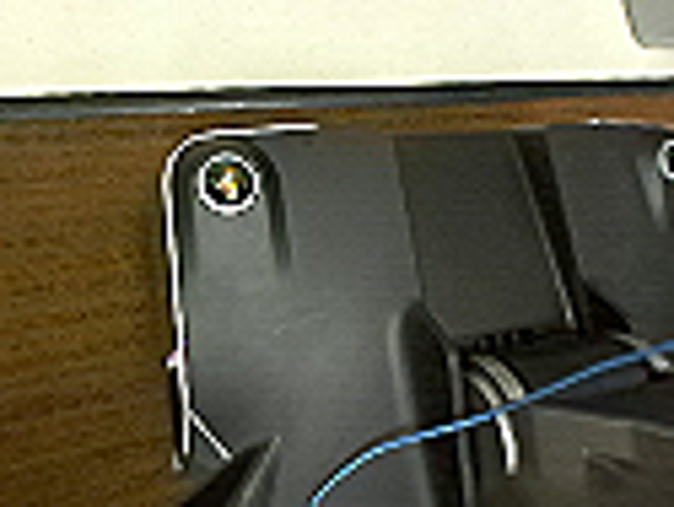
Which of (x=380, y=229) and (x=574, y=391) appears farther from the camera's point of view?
(x=380, y=229)

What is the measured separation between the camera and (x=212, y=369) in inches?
16.33

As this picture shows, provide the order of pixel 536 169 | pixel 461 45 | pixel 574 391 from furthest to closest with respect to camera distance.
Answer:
pixel 461 45
pixel 536 169
pixel 574 391

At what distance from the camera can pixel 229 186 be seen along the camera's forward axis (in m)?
0.43

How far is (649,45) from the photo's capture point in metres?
0.92

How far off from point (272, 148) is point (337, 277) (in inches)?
5.39

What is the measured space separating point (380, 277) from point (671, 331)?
1.173 ft

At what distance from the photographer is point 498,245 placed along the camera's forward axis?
0.54 meters

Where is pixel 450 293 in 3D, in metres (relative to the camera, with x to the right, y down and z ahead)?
(0.118, 0.042, 0.508)

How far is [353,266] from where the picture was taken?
46.2 cm

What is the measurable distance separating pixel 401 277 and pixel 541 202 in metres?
0.22

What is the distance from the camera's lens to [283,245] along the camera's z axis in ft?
1.48

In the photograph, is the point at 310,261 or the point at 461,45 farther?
the point at 461,45

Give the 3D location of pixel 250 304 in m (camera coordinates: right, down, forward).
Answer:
(-0.076, 0.045, 0.433)

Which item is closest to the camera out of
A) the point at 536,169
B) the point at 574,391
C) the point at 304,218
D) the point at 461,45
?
the point at 574,391

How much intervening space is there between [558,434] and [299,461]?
0.21 m

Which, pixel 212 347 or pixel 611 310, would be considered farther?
pixel 611 310

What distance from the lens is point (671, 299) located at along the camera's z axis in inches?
22.03

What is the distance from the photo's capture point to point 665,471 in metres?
0.26

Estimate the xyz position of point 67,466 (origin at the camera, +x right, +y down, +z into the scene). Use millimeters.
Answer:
(-337, 267, 622)

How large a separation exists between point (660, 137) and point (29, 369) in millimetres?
798

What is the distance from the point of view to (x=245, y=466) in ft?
0.36

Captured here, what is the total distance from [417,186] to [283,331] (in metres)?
0.22
